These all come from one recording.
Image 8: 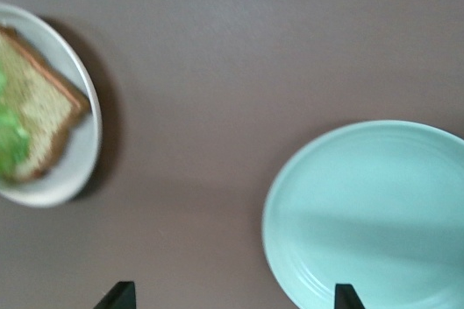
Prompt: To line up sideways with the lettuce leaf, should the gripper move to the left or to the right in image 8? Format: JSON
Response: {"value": "left"}

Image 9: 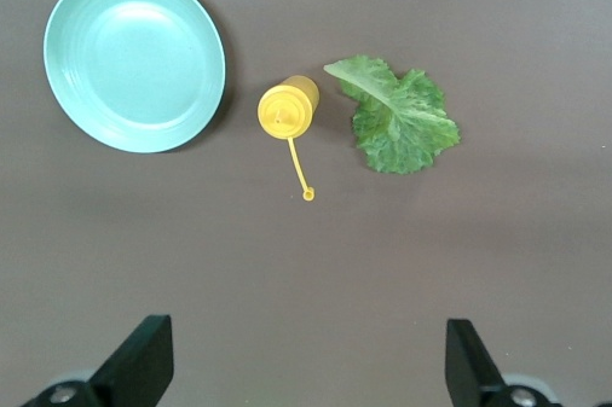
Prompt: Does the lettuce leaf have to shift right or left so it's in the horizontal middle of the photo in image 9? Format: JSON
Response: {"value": "left"}

